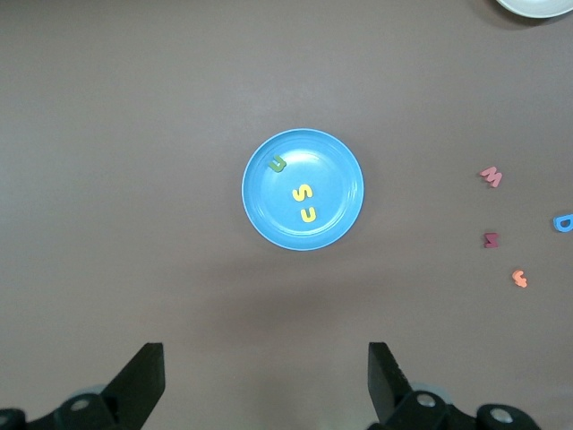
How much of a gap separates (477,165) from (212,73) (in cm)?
46.4

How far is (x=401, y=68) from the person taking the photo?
1.829ft

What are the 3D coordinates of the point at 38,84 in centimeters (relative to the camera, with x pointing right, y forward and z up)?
(-40.8, 56.1, 21.9)

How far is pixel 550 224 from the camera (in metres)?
0.594

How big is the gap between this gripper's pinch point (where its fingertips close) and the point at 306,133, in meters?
0.439

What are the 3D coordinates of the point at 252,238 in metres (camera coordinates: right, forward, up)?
(-0.062, 0.597, -0.034)

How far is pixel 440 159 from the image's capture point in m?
0.579

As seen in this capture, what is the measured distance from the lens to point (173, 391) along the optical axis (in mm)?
638

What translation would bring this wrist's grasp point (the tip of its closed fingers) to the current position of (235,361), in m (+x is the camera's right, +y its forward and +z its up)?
(-0.087, 0.465, -0.197)

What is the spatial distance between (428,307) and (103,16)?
72.8cm

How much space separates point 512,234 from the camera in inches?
23.47

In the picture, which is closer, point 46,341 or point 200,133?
point 200,133

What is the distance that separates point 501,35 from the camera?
0.550 meters

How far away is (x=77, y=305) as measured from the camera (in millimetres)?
614

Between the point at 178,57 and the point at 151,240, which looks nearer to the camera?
the point at 178,57

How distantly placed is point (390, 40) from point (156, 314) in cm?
61.0

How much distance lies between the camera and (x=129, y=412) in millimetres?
118

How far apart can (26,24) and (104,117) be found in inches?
7.14

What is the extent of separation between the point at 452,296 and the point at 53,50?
0.786 m

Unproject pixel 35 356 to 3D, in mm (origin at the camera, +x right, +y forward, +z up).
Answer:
(-463, 627, -250)

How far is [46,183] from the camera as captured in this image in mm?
584

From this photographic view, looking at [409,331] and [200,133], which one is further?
[409,331]

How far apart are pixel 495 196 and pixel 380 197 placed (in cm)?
19.6

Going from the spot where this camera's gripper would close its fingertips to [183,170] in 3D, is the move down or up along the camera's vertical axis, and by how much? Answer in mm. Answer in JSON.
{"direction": "up", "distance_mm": 143}

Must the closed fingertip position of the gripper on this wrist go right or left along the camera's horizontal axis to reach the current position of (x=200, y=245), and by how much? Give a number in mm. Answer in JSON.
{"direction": "left", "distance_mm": 144}
